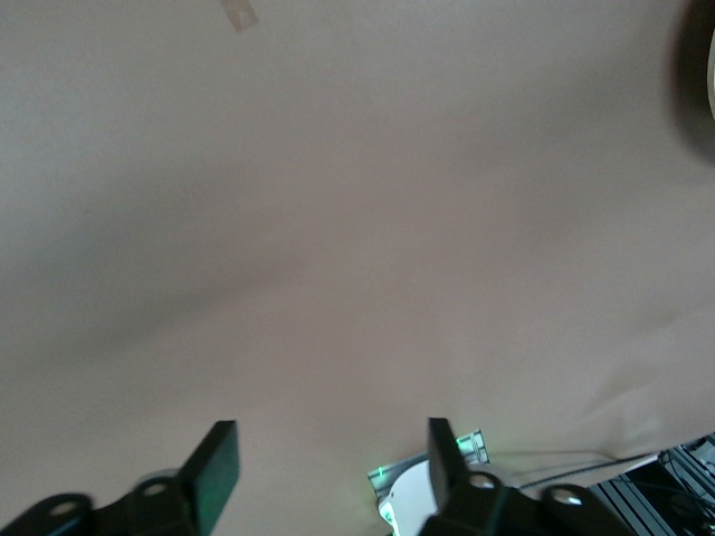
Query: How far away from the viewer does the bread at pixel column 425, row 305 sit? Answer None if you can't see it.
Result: None
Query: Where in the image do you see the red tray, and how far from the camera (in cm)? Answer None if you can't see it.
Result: None
